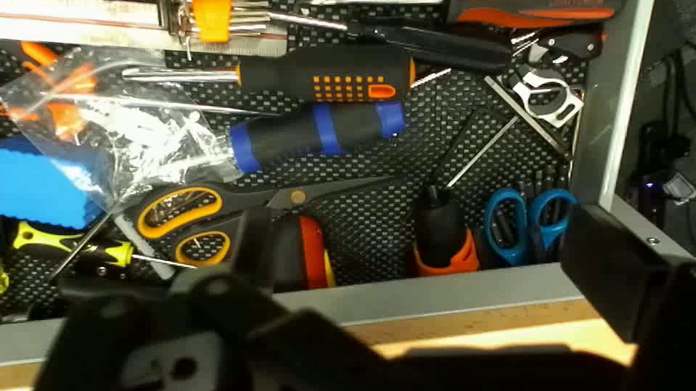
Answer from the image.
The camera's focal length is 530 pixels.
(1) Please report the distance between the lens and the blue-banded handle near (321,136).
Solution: 34.1 centimetres
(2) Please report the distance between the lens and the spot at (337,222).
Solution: 40.1 centimetres
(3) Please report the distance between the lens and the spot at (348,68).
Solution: 31.3 centimetres
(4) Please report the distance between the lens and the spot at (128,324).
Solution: 10.0 centimetres
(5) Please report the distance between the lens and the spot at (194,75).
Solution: 32.1 centimetres
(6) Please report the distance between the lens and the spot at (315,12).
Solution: 31.9 centimetres
